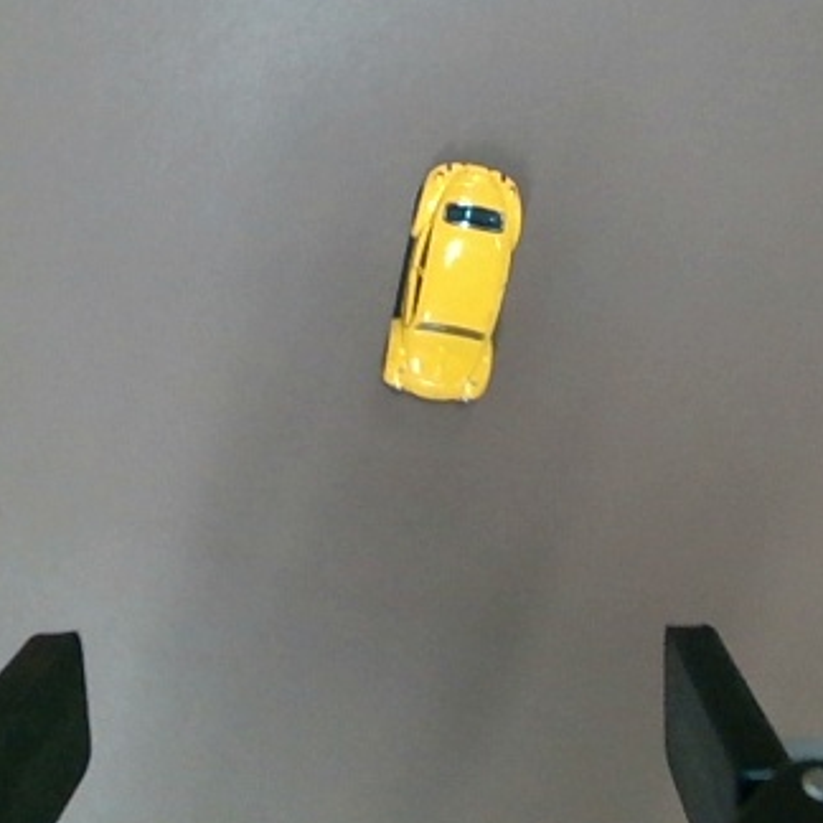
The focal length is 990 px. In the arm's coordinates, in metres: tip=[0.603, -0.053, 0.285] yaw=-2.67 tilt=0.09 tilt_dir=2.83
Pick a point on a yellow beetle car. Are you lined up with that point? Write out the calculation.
Yellow beetle car: at (466, 219)
Where the gripper would land: (375, 304)
Offset right in the picture ≈ 0.039 m
Offset up in the picture ≈ 0.042 m
Picture right, in the arm's axes = (cos(yaw), sin(yaw)) = (cos(-2.67), sin(-2.67)) = (-0.891, -0.454)
Picture up, in the arm's axes = (-sin(yaw), cos(yaw)) = (0.454, -0.891)
Move = offset right * picture right + offset up * picture up = 0.039 * (-0.891, -0.454) + 0.042 * (0.454, -0.891) = (-0.016, -0.055) m
Goal = tip + move = (0.603, -0.053) + (-0.016, -0.055) = (0.587, -0.108) m
Distance to move = sqrt((-0.016)^2 + (-0.055)^2) = 0.057 m
Lined up (within 0.02 m)? 0.057 >= 0.02, so no
